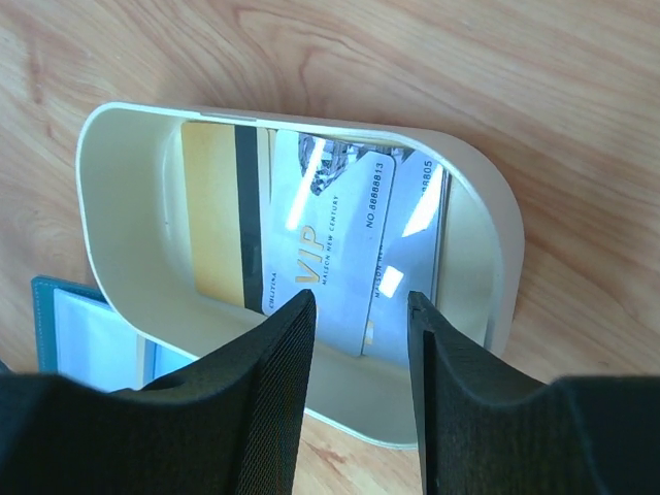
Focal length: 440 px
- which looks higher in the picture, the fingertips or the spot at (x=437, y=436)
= the fingertips
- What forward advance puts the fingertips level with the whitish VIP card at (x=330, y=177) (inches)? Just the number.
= 2.0
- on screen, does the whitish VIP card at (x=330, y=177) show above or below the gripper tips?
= above
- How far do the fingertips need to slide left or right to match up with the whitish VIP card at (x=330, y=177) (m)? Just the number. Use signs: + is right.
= -0.013
